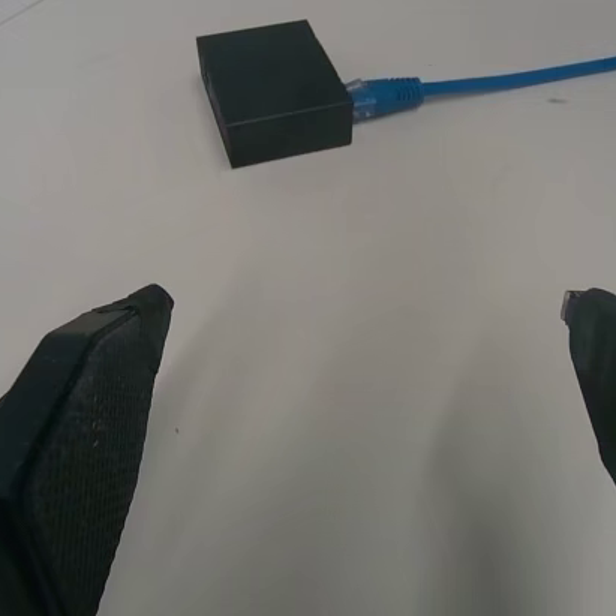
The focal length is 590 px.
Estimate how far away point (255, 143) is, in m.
0.196
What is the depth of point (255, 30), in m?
0.223
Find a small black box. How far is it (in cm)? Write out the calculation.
Location: (281, 102)
Edges: (212, 103), (340, 77)
Apparent size = √((340 − 212)² + (103 − 77)²) = 131 px
Physical size ≈ 4.4 cm
Distance from the camera = focal length × physical size ÷ apparent size = 590 × 4.4 ÷ 131 = 19.8 cm
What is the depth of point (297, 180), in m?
0.199
